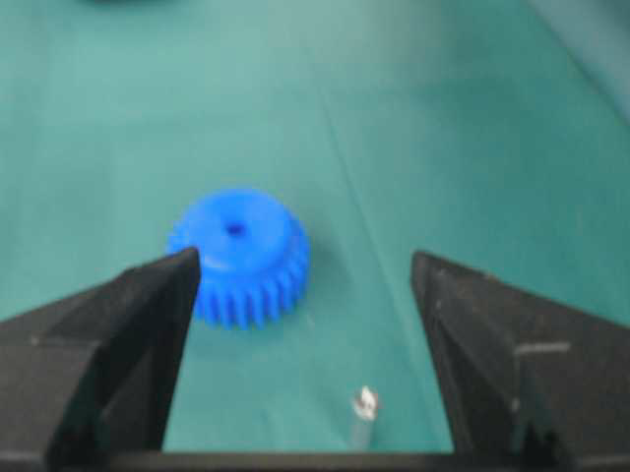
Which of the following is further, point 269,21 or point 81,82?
point 269,21

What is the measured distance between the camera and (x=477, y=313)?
0.382 feet

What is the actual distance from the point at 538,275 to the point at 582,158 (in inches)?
4.77

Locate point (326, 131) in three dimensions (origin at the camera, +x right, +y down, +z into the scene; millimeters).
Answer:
(11, -85, 477)

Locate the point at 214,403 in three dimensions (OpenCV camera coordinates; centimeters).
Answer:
(-5.0, 8.2, 33.1)

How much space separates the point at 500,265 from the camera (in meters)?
0.393

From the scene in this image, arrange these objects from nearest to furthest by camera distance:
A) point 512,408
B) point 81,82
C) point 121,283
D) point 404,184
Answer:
point 512,408, point 121,283, point 404,184, point 81,82

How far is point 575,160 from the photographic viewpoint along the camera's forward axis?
1.500 feet

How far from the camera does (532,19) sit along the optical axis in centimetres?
58.0

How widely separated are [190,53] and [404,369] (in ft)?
1.102

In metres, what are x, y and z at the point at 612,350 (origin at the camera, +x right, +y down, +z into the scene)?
(0.044, 0.015, 0.094)

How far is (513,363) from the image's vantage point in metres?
0.102

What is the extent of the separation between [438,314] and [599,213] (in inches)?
12.79

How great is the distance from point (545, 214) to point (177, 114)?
0.276 m

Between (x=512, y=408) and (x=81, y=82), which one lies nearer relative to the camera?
(x=512, y=408)

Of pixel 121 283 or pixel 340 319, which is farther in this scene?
pixel 340 319

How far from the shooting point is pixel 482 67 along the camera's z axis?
53.1 cm

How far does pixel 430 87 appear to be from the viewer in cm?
51.3

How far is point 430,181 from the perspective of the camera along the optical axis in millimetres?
442

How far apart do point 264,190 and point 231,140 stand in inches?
2.30

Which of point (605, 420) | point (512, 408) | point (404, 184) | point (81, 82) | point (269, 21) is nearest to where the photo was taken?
point (605, 420)

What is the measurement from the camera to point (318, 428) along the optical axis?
12.74 inches

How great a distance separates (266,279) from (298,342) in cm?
4.1
